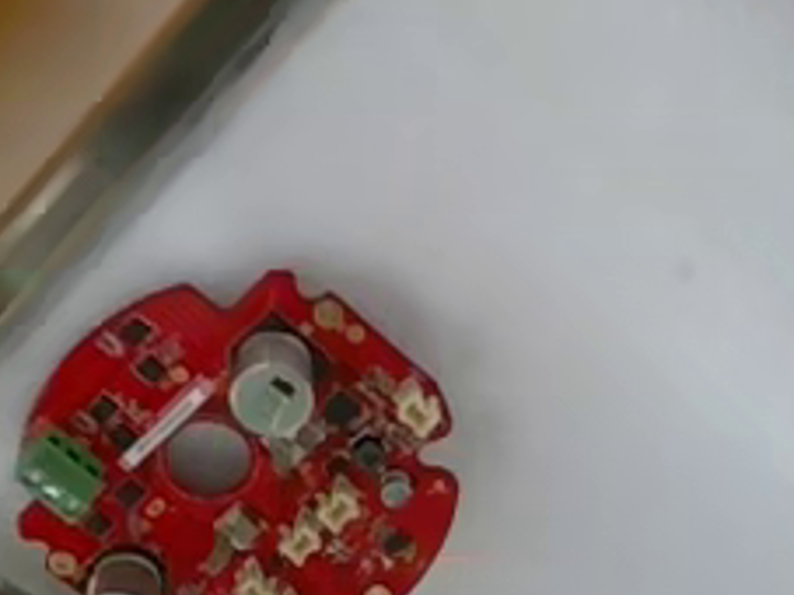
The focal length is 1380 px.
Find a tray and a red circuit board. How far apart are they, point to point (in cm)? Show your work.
Tray: at (743, 208), depth ~ 28.1 cm
Red circuit board: at (330, 530), depth ~ 29.1 cm
Difference across the image ~ 10.8 cm
Depth difference = 29.1 - 28.1 = 1.0 cm
Distance = sqrt(difference across the image**2 + depth difference**2) = sqrt(10.8**2 + 1.0**2) = 10.8 cm
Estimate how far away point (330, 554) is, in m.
0.29
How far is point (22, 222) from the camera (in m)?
0.24
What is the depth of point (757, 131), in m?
0.27
